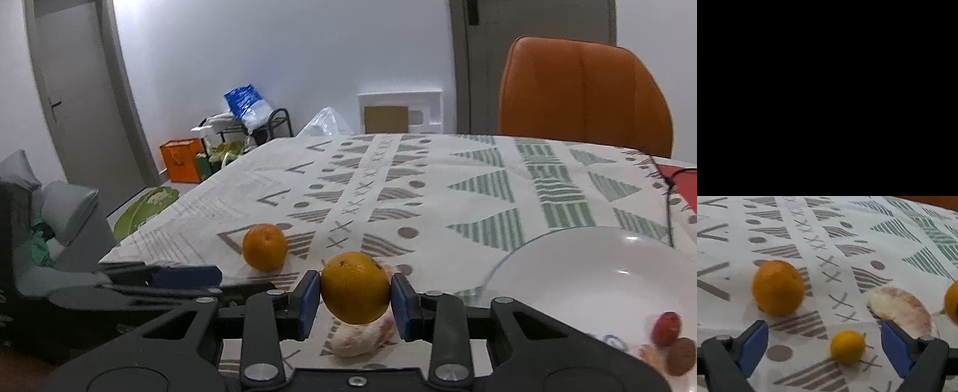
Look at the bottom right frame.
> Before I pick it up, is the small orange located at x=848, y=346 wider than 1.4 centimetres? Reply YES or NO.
YES
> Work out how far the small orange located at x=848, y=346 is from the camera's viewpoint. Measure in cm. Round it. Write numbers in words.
Eighteen centimetres
